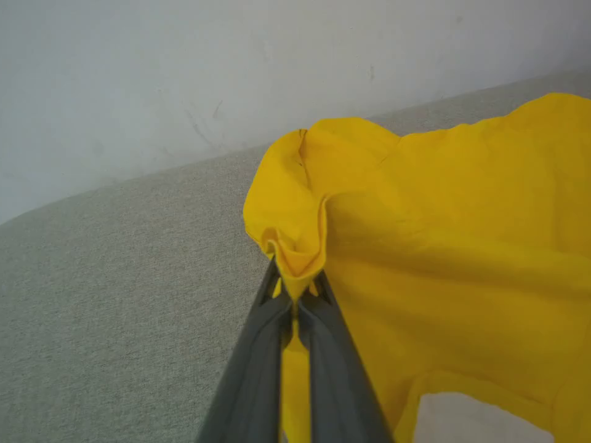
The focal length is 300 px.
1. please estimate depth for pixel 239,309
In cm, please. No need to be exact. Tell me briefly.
It's roughly 18 cm from the lens.
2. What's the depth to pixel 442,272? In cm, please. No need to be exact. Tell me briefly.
Maybe 17 cm.
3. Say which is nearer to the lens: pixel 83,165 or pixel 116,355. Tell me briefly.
Should be pixel 116,355.
